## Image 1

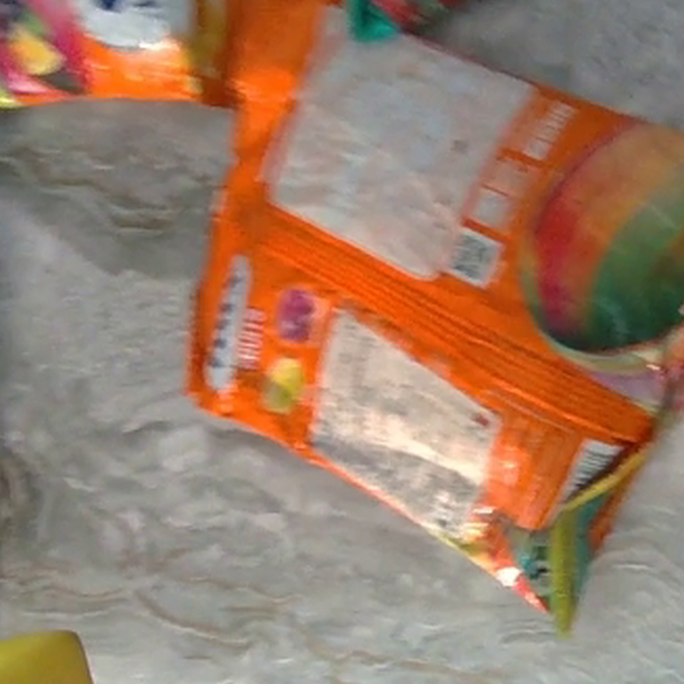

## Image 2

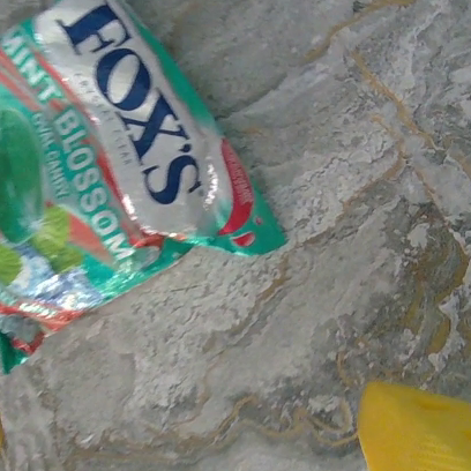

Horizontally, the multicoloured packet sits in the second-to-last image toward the right.
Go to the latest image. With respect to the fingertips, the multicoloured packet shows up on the left side of the frame.
